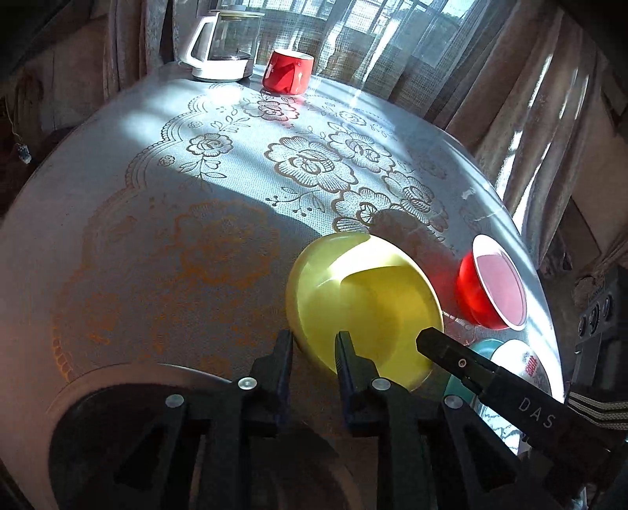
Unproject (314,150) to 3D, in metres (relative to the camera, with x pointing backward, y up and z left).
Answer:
(-0.288, 0.163, -0.004)

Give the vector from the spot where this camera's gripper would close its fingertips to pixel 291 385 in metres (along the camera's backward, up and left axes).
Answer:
(-0.018, -0.039, 0.014)

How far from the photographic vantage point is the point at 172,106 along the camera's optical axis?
26.5 cm

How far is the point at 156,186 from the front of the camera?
0.19 metres

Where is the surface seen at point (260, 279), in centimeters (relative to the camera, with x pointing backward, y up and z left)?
(-17.8, -0.4, 3.9)

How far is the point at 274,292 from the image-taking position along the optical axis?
0.18 meters

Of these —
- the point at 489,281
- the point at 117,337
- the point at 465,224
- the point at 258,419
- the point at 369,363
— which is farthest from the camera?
the point at 465,224

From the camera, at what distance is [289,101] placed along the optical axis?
0.35 m

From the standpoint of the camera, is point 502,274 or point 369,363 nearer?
point 369,363

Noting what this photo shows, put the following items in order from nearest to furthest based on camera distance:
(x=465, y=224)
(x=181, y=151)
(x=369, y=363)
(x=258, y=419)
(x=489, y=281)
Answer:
1. (x=258, y=419)
2. (x=369, y=363)
3. (x=181, y=151)
4. (x=489, y=281)
5. (x=465, y=224)

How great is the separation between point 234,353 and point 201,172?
181mm

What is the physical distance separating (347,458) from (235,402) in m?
0.12

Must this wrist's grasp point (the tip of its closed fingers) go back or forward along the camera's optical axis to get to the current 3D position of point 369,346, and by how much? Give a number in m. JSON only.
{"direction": "forward", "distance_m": 0.038}

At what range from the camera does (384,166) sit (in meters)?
0.32

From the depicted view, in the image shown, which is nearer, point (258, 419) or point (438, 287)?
point (258, 419)

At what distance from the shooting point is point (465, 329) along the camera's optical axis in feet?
0.72

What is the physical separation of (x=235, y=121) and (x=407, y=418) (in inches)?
14.32

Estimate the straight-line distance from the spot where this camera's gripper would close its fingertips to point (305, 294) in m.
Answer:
0.04

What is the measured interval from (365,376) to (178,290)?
0.14 metres

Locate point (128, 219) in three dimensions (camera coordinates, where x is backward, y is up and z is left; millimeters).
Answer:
(-164, 49, 162)

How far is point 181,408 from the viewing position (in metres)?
0.06

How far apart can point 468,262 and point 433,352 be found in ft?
0.43

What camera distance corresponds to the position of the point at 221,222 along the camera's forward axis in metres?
0.19

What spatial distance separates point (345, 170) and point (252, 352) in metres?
0.24

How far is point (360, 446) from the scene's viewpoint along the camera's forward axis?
138mm

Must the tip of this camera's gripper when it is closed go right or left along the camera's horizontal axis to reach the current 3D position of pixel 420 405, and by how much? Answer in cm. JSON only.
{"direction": "right", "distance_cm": 3.8}

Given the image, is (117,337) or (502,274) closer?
(117,337)
